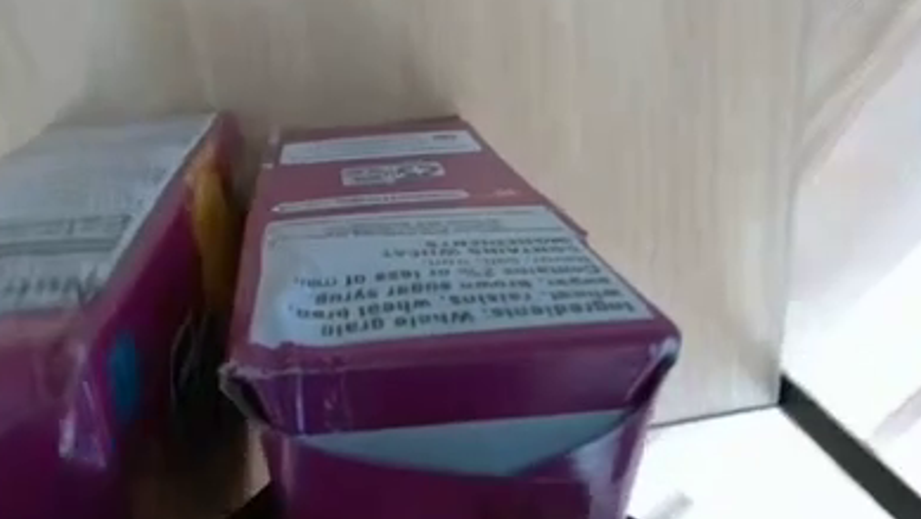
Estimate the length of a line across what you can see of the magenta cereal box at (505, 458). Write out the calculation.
Real size ≈ 3.2 cm
Edges: (268, 458), (638, 458)
Size in pixels = 638 − 268 = 370 px
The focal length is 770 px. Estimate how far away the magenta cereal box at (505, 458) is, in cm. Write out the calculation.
Depth = focal length × real size / size in pixels = 770 × 3.2 / 370 = 6.7 cm
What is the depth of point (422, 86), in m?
0.170
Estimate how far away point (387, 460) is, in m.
0.064
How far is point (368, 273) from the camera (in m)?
0.077
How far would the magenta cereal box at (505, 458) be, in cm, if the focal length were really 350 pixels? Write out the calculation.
Depth = focal length × real size / size in pixels = 350 × 3.2 / 370 = 3.0 cm
